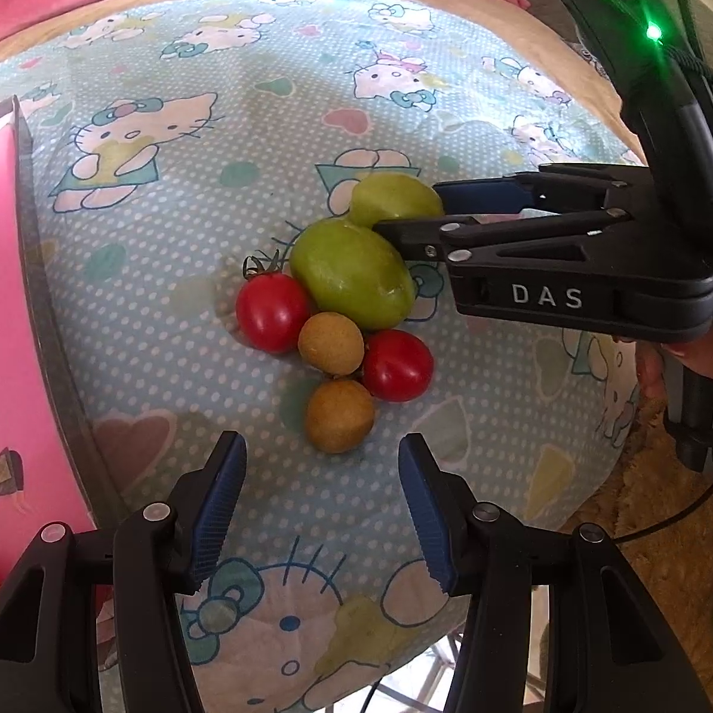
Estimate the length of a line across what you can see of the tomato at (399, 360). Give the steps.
Real size ≈ 2.8 cm
Edge pixels: (390, 401), (406, 332)
Size in the image = √((406 − 390)² + (401 − 332)²) = 71 px
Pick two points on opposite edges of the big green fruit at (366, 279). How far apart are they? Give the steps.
Real size ≈ 5.4 cm
Edge pixels: (294, 246), (414, 301)
Size in the image = √((414 − 294)² + (301 − 246)²) = 132 px
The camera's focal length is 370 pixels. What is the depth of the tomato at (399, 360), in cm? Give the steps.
Distance = focal length × real size ÷ size in the image = 370 × 2.8 ÷ 71 = 14.6 cm
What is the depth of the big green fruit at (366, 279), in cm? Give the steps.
Distance = focal length × real size ÷ size in the image = 370 × 5.4 ÷ 132 = 15.1 cm
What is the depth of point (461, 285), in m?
0.10
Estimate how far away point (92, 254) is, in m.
0.14
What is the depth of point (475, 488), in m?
0.13
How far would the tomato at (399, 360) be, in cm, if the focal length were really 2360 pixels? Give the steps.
Distance = focal length × real size ÷ size in the image = 2360 × 2.8 ÷ 71 = 93.1 cm
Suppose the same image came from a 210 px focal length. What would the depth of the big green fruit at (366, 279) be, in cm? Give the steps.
Distance = focal length × real size ÷ size in the image = 210 × 5.4 ÷ 132 = 8.6 cm
